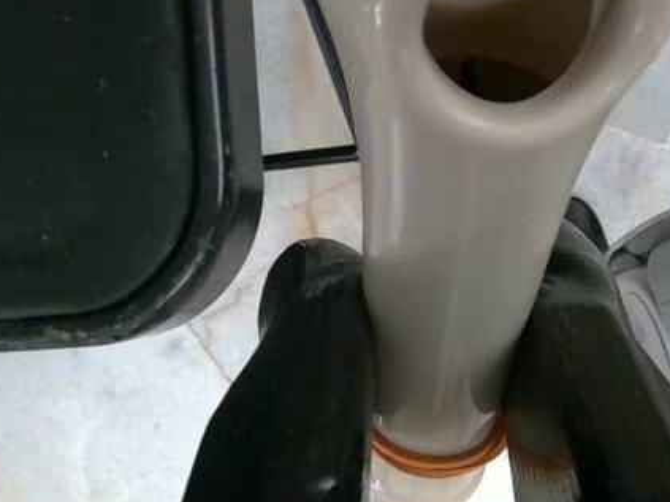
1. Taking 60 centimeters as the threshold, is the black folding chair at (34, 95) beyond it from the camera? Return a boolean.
false
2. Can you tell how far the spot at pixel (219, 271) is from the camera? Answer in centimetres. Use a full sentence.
The depth of the spot at pixel (219, 271) is 28.7 centimeters.
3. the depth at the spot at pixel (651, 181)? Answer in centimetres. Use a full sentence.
Relative to the camera, the spot at pixel (651, 181) sits at a depth of 59.5 centimeters.
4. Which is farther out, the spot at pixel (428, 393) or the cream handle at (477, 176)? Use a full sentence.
Of the spot at pixel (428, 393) and the cream handle at (477, 176), the more distant from the viewpoint is the spot at pixel (428, 393).
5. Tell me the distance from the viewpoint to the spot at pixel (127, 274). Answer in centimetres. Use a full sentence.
Along the camera's viewing axis, the spot at pixel (127, 274) is 27.6 centimeters out.
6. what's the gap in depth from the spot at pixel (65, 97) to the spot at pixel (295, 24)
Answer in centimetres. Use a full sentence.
With the spot at pixel (65, 97) set to zero depth, the spot at pixel (295, 24) sits at 38.3 centimeters.
